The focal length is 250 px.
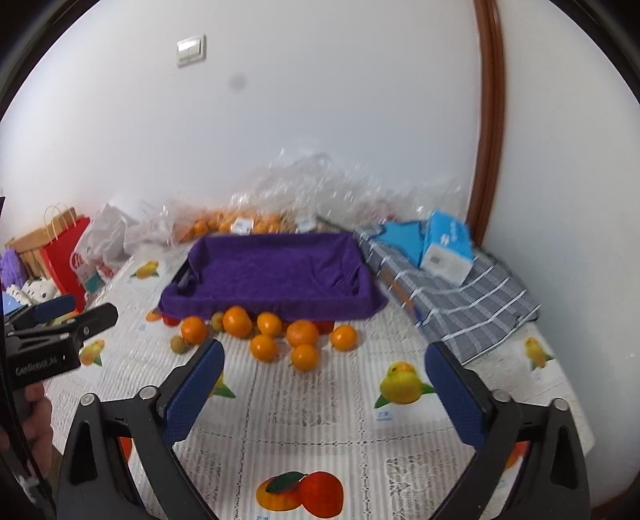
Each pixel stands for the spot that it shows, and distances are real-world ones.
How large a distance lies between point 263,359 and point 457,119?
718mm

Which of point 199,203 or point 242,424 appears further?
point 199,203

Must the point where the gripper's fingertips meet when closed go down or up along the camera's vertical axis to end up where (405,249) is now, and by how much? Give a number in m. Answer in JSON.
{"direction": "up", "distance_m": 0.080}

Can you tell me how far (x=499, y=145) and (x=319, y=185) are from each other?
515mm

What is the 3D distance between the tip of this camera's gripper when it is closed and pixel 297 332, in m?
0.183

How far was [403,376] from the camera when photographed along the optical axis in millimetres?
276

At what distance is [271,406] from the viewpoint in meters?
0.244

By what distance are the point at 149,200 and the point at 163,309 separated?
49.6 centimetres

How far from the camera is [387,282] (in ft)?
1.326

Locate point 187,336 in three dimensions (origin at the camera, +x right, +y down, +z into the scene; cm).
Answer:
(-19.3, 9.0, 30.0)

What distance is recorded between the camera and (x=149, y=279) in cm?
43.5

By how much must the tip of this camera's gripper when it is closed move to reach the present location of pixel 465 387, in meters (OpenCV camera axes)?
(0.049, 0.004, -0.059)

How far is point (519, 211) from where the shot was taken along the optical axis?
47.2 cm

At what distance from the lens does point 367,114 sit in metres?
0.520

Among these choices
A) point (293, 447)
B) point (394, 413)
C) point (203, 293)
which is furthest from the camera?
point (203, 293)

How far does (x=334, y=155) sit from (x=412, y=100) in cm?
26.2

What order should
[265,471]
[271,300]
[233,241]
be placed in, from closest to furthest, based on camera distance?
1. [265,471]
2. [271,300]
3. [233,241]

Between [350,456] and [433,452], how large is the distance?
0.088 metres

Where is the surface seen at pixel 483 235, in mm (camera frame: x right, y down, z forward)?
(481, -112, 631)

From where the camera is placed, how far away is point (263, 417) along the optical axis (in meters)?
0.231

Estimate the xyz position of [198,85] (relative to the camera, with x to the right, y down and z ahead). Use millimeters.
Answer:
(-336, -497, 449)

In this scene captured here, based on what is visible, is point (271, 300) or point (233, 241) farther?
point (233, 241)

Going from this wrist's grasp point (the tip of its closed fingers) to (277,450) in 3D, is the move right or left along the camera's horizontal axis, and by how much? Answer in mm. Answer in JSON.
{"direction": "left", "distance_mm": 50}

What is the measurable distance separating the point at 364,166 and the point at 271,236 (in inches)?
12.07

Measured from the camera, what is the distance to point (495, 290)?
0.368m

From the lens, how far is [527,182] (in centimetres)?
42.0

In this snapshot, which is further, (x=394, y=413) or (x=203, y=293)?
(x=203, y=293)
